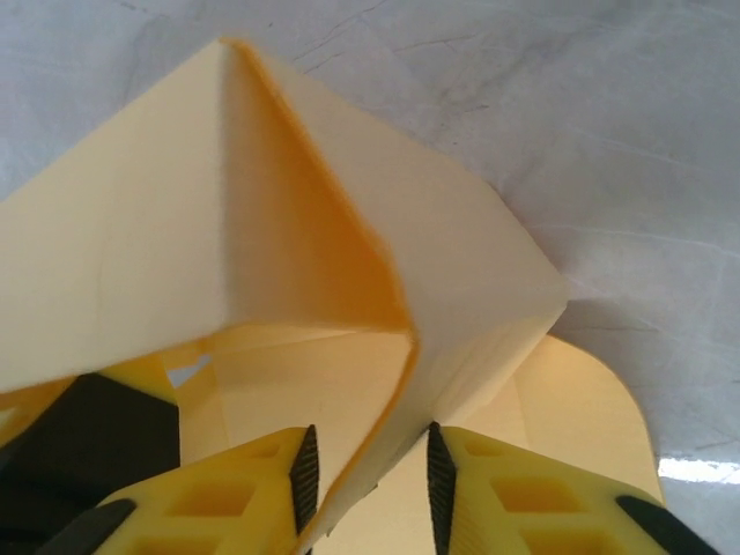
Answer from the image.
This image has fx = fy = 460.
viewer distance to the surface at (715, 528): 0.13 m.
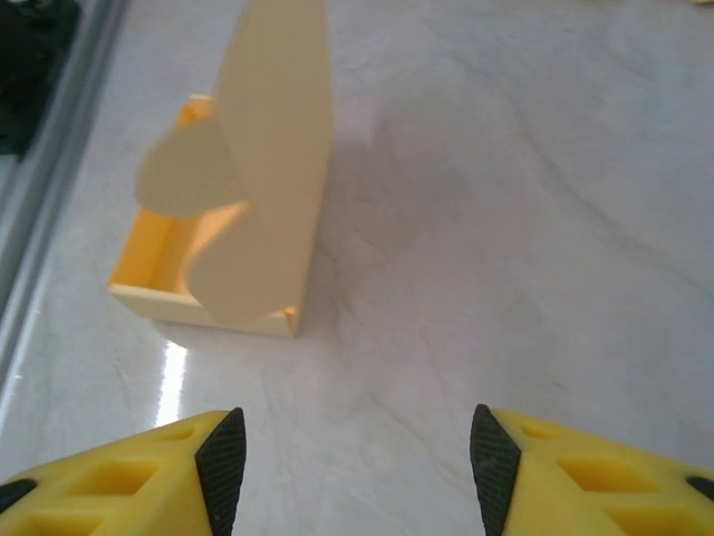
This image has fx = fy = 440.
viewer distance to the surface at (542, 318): 0.27 m.
